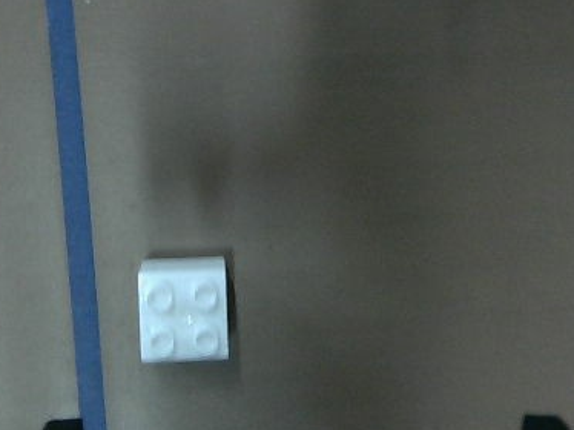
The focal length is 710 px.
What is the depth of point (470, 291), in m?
0.280
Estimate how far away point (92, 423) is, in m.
0.282
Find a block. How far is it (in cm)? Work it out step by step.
Position in the image: (183, 326)
Edges: (181, 258), (184, 362)
Apparent span = sqrt((184 - 181)^2 + (362 - 258)^2) = 104 px
Real span ≈ 3.8 cm
Depth = focal length * real span / apparent span = 710 * 3.8 / 104 = 25.9 cm
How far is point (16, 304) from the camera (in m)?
0.276
